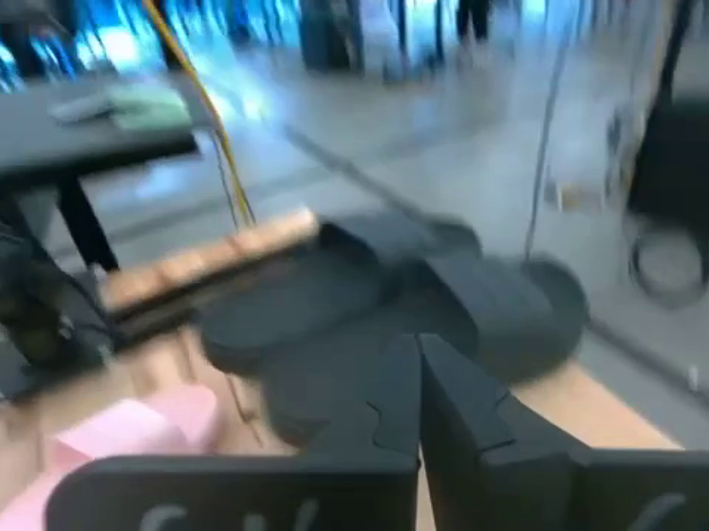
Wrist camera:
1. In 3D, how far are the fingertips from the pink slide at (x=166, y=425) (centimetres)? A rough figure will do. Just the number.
38
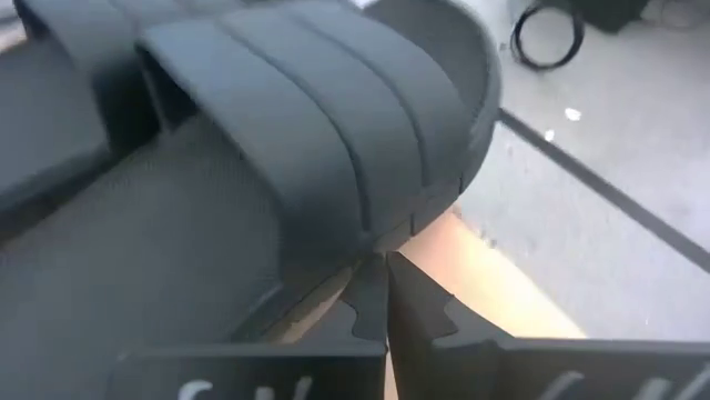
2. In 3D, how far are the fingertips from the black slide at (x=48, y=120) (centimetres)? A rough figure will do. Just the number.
14
